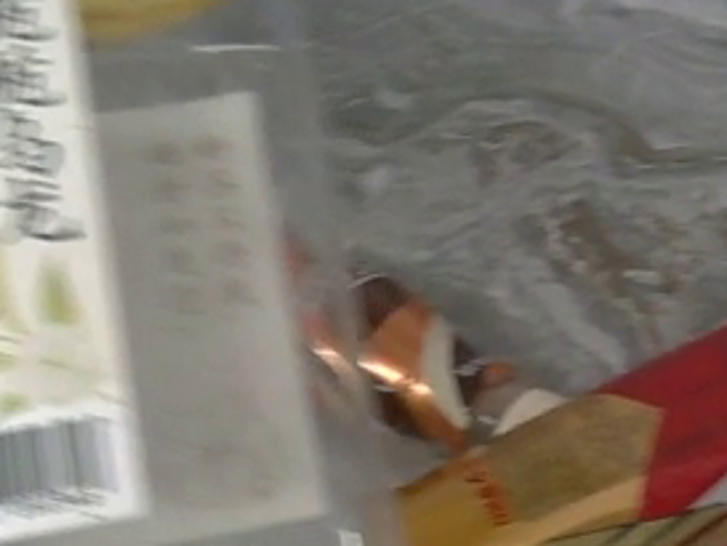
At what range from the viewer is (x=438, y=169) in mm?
509

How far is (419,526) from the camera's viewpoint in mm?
273

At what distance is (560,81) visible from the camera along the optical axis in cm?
53.0

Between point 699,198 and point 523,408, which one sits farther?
point 699,198

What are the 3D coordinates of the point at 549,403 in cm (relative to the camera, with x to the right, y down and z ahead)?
(6.1, 4.2, 33.6)

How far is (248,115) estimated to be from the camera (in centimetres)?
19.9

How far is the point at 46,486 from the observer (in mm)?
139

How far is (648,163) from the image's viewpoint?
457mm

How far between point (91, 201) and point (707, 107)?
0.384 metres

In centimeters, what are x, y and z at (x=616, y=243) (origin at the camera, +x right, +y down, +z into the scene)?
(10.4, -1.3, 42.5)

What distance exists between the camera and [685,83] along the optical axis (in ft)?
1.618

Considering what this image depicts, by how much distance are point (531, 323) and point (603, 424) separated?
0.136 m

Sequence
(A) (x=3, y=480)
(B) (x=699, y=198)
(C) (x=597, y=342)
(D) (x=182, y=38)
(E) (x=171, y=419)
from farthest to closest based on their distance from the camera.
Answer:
(B) (x=699, y=198)
(C) (x=597, y=342)
(D) (x=182, y=38)
(E) (x=171, y=419)
(A) (x=3, y=480)

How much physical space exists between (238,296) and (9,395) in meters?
0.048

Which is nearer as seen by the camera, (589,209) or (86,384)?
(86,384)

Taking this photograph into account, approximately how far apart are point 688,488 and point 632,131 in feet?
0.846

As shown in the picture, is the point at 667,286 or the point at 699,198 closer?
the point at 667,286

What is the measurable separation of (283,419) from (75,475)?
1.67 inches

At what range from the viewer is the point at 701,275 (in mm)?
394

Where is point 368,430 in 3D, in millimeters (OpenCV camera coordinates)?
(2, 55, 364)

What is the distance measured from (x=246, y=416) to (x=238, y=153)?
0.049 metres

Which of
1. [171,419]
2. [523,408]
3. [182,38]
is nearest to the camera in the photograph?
[171,419]

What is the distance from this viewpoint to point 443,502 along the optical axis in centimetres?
27.6
